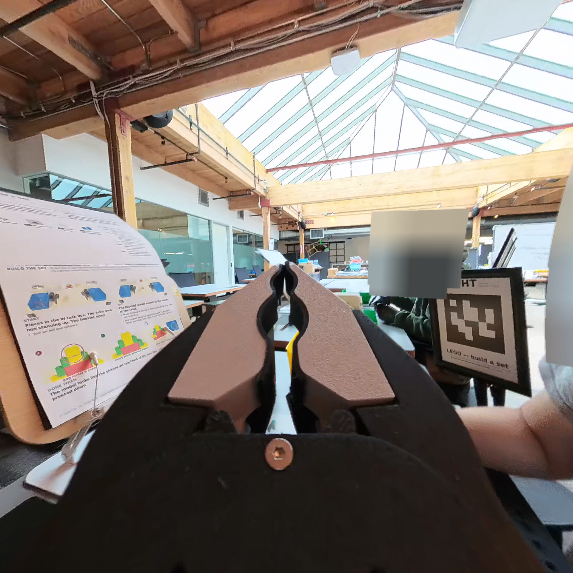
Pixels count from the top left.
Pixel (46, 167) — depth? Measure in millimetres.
3256 millimetres
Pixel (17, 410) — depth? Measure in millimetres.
301 millimetres
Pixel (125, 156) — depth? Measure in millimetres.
2927 millimetres
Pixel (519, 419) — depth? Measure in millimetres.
393 millimetres
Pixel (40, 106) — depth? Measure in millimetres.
3026 millimetres
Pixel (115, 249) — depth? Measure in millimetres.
498 millimetres
